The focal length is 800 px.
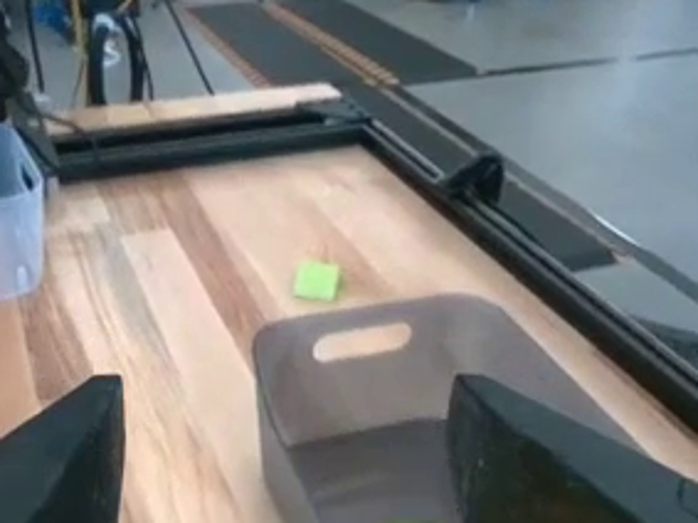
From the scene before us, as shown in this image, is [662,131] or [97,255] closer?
[97,255]

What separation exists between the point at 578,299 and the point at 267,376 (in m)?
0.26

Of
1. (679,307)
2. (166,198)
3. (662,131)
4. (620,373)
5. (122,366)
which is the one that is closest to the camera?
(122,366)

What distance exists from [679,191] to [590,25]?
1.86 metres

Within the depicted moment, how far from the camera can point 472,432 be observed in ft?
0.33

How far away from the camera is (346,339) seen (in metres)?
0.45

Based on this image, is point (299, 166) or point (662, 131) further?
point (662, 131)

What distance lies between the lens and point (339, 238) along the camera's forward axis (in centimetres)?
65.0

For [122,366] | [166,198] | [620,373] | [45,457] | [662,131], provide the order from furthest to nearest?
[662,131] > [166,198] > [620,373] > [122,366] > [45,457]

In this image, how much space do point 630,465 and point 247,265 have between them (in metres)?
0.53

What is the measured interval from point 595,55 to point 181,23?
6.387ft

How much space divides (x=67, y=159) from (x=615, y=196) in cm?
228.9

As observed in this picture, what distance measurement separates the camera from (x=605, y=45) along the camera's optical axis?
13.408 ft

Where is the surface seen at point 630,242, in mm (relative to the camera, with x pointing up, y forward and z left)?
(52, 2447, -784)

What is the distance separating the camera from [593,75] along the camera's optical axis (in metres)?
3.72

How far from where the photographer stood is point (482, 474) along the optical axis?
9.6cm

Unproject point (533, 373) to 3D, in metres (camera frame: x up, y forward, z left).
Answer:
(-0.057, 0.427, -0.091)

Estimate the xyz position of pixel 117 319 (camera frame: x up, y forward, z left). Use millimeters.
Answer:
(-39, 527, 159)

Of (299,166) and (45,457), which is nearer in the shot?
(45,457)

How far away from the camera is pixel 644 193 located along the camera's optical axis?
2747 millimetres

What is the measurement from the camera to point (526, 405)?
9.9cm

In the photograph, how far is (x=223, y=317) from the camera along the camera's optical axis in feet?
1.77

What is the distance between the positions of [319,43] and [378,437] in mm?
3563
